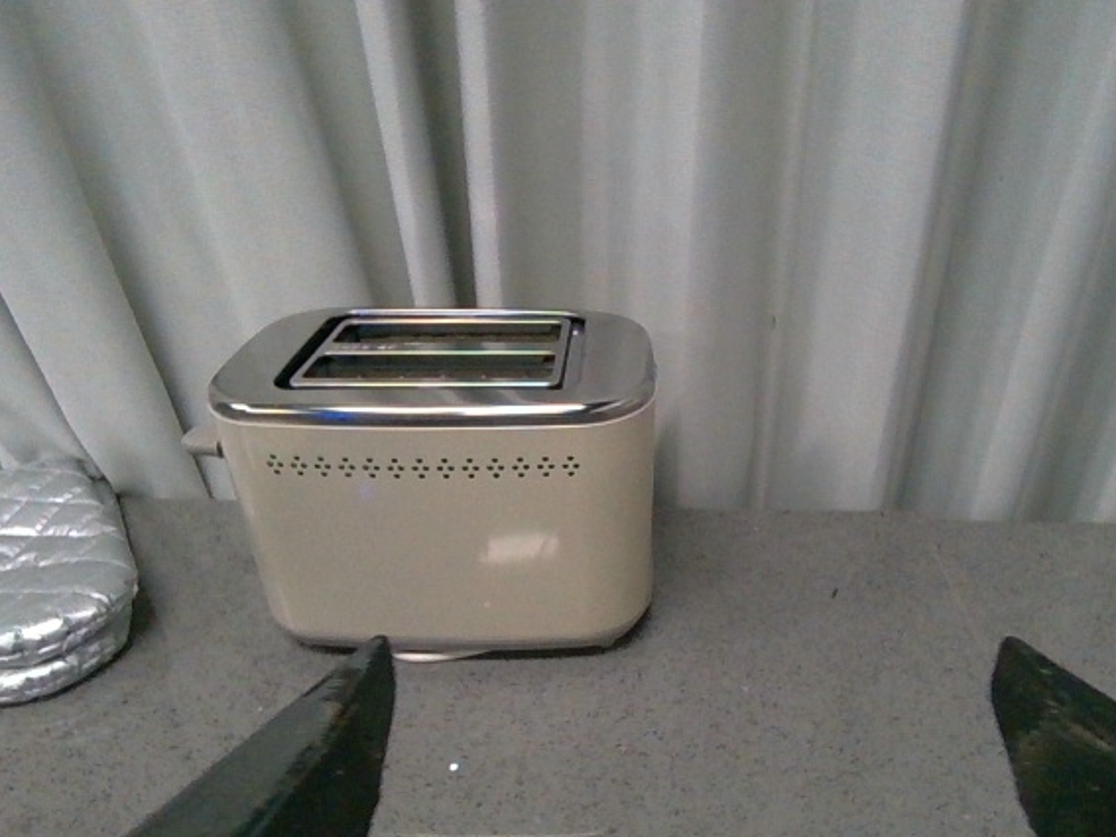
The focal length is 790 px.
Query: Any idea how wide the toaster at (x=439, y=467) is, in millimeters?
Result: 233 millimeters
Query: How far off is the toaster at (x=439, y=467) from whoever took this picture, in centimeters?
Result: 41.7 centimeters
